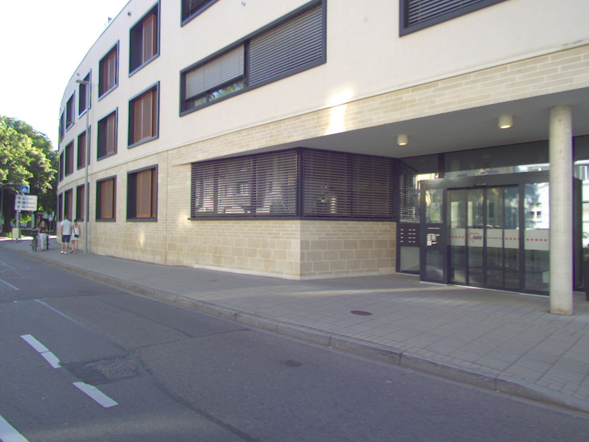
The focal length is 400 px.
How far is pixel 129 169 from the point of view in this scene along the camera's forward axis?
16.1 meters

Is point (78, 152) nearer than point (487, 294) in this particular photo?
No

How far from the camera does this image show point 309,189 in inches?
411

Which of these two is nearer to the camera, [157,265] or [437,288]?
[437,288]

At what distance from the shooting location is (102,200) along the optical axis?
19328mm

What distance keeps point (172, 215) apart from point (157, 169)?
1.94m

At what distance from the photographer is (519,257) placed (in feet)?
28.7

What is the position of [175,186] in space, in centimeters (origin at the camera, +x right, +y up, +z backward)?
(-404, 113, -1331)

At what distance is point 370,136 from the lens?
7978 mm

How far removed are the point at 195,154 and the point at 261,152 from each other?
3.08m

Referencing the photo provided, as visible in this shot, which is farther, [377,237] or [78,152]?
[78,152]

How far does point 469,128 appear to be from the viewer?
282 inches

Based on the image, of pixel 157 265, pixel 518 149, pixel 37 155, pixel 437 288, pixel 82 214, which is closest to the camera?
pixel 518 149

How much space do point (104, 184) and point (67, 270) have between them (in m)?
4.23

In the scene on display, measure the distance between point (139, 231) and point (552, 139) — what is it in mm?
13082

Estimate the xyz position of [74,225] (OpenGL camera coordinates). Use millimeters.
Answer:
(-12984, -251, -22869)

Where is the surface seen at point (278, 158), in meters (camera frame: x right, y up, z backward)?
(-0.41, 1.51, -9.90)

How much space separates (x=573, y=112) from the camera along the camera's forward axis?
6.29 metres

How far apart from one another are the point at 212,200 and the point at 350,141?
18.0ft

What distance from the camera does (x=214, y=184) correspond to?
12.2m

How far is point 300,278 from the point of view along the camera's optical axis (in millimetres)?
10119

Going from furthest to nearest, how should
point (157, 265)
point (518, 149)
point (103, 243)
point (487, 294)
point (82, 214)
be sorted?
point (82, 214) > point (103, 243) > point (157, 265) > point (487, 294) > point (518, 149)

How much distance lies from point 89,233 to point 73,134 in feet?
25.2
